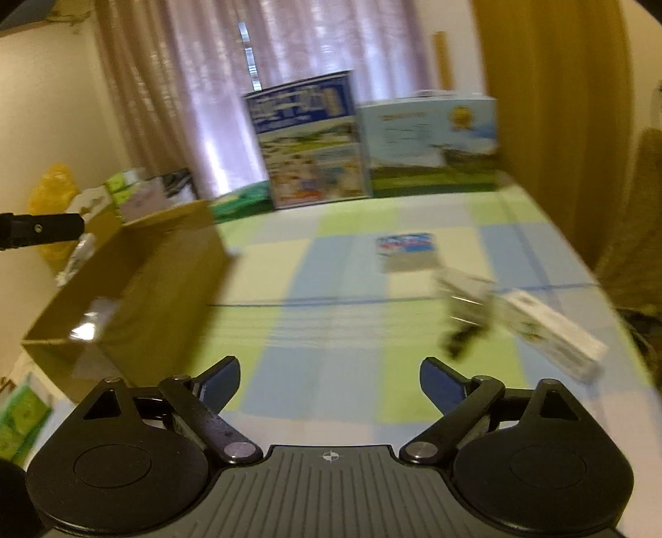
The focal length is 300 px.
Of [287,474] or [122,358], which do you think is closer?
[287,474]

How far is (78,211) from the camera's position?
1.12m

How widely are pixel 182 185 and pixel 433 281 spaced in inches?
60.31

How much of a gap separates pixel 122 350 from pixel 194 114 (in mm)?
1622

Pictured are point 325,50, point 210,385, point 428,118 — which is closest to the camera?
point 210,385

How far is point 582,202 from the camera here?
0.66 meters

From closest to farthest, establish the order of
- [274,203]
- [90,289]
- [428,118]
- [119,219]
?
[90,289] < [428,118] < [274,203] < [119,219]

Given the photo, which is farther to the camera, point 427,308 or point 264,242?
point 264,242

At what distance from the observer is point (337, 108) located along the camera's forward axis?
1.754 ft

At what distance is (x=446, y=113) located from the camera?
497 millimetres

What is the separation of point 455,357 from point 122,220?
1.28 metres

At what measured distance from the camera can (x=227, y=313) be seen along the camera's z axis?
1.450ft

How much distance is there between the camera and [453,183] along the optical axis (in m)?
0.58

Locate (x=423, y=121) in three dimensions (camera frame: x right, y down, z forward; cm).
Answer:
(18.0, -31.7, 51.7)

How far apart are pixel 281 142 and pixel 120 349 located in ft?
1.67

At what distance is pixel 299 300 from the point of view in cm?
43.1

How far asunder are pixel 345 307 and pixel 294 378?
0.12 meters

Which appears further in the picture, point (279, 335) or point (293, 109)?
point (293, 109)

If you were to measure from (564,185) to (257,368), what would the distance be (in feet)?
2.87

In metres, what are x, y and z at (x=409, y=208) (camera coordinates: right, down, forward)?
(0.156, -0.151, 0.580)

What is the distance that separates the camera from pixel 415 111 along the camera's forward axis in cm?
51.0

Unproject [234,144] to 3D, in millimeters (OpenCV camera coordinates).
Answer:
(-536, -789, 1547)

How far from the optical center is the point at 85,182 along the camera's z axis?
1403mm
